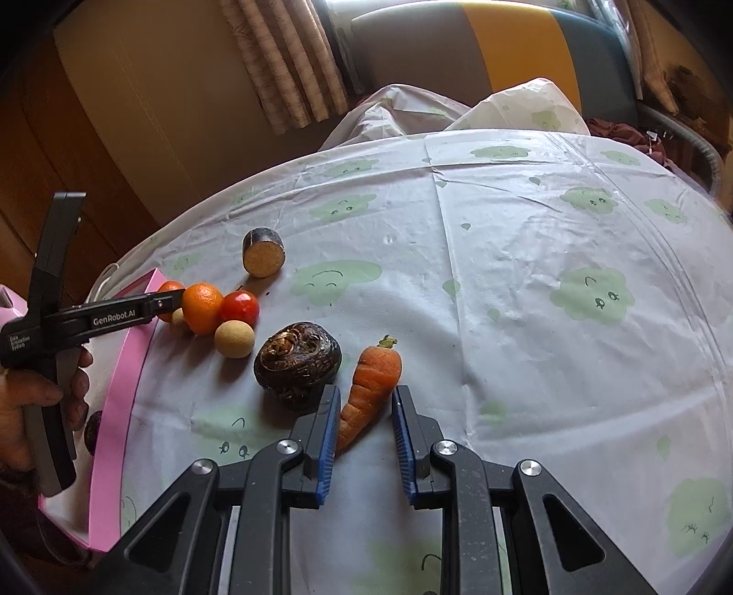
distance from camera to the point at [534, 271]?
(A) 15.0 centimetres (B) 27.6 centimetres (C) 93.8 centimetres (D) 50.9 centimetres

A

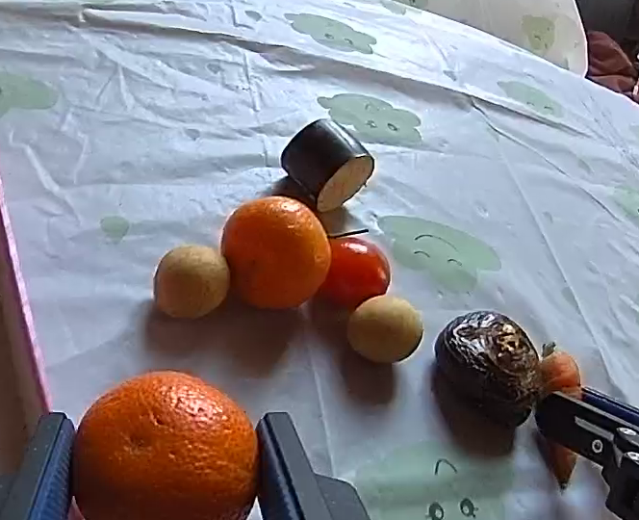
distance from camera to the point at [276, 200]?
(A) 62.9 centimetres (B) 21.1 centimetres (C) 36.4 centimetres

B

